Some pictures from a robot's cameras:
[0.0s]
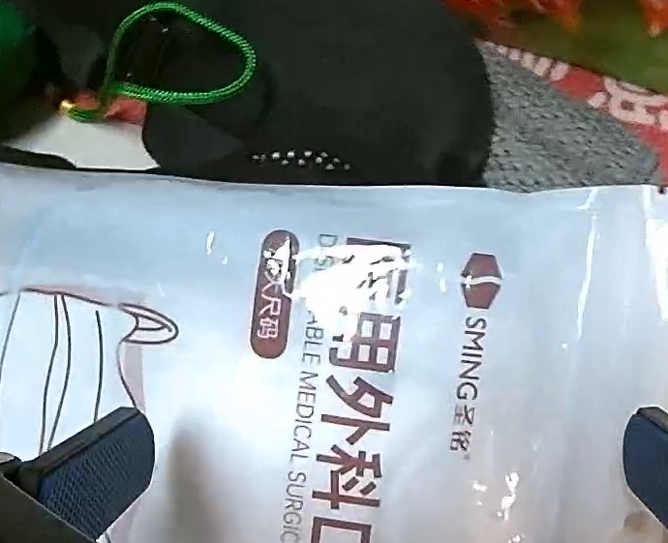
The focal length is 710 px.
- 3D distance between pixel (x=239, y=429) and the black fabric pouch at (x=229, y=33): 110 millimeters
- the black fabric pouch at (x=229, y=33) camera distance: 200 millimeters
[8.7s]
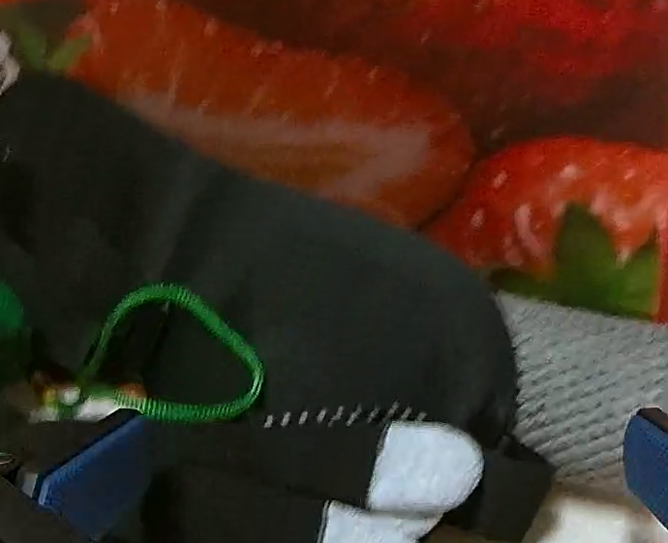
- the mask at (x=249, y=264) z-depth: 218 millimeters
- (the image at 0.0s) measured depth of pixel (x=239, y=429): 176 millimeters
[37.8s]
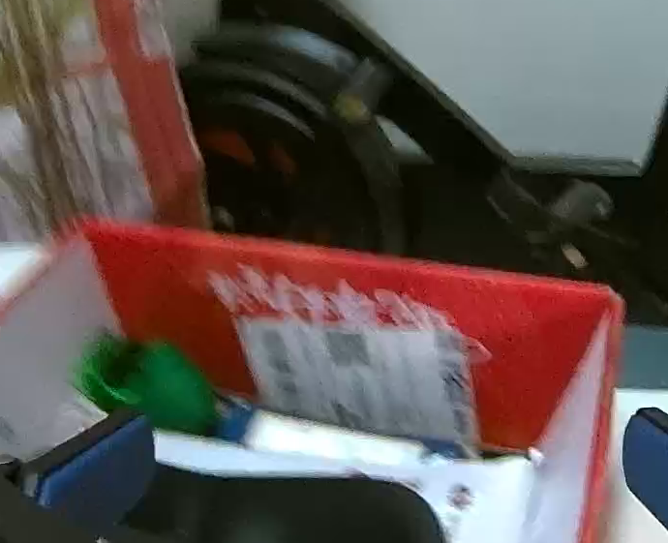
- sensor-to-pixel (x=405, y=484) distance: 310 millimeters
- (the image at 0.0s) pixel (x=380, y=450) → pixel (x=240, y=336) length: 45 millimeters
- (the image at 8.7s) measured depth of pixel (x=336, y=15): 196 millimeters
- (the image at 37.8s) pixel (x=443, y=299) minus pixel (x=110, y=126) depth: -448 millimeters
